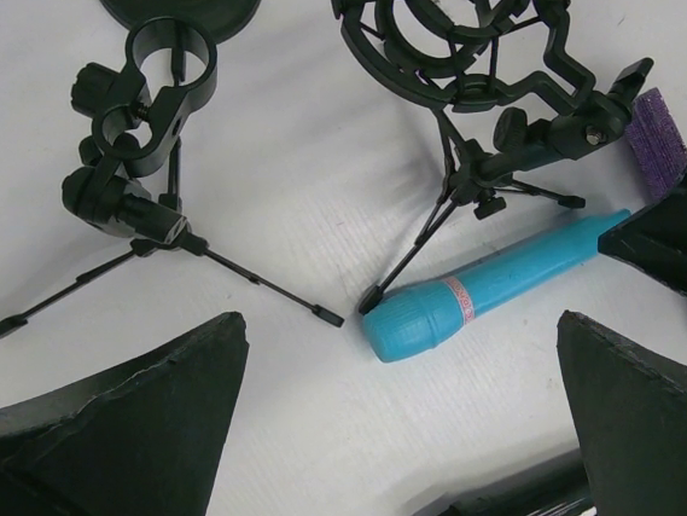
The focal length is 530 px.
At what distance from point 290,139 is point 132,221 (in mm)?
216

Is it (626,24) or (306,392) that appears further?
(626,24)

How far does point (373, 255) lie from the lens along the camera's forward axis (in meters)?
0.385

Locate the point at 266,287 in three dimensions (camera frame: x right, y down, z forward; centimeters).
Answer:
(-5.2, 2.0, 37.4)

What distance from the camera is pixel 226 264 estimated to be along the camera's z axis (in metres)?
0.344

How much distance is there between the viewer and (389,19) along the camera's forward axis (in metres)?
0.211

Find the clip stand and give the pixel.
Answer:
(139, 122)

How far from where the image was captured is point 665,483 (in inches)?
3.23

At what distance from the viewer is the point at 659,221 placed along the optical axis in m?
0.290

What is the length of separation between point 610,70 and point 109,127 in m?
0.403

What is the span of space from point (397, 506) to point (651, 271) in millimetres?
246

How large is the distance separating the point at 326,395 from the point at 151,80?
0.245 meters

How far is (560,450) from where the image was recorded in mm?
405

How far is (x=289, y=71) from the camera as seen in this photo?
37.9 centimetres

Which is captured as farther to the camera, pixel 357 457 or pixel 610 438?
pixel 357 457

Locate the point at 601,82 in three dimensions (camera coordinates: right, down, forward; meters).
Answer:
(0.218, -0.148, 0.417)

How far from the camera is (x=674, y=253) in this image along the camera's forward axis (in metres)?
0.288

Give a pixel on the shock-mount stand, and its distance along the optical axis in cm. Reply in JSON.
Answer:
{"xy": [459, 39], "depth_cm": 18.8}
